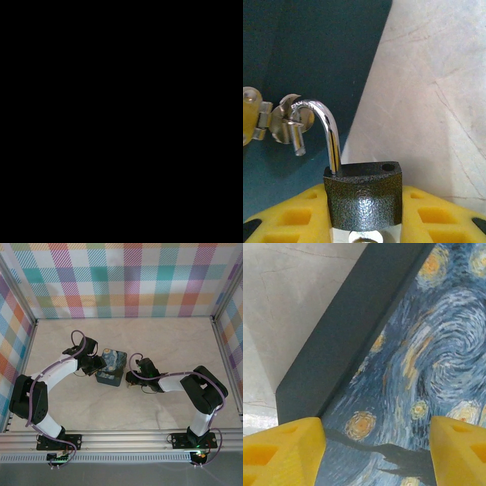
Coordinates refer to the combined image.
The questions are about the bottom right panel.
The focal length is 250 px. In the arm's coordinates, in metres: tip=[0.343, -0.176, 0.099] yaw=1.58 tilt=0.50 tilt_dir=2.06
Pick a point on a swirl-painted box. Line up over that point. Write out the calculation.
Swirl-painted box: pixel (457, 329)
Going straight down, the gripper lands at: (367, 421)
Gap right in the image ≈ 0.042 m
Gap up in the image ≈ 0.034 m
Image right, in the arm's axes = (cos(yaw), sin(yaw)) = (cos(1.58), sin(1.58)) = (-0.009, 1.000)
Image up, in the arm's axes = (-sin(yaw), cos(yaw)) = (-1.000, -0.009)
Move = gap right × image right + gap up × image up = 0.042 × (-0.009, 1.000) + 0.034 × (-1.000, -0.009) = (-0.034, 0.042) m
New position = tip + move = (0.343, -0.176) + (-0.034, 0.042) = (0.309, -0.134) m
Length of the move = √((-0.034)² + 0.042²) = 0.054 m
Lined up to begin with (within 0.02 m)? 0.054 ≥ 0.02, so no
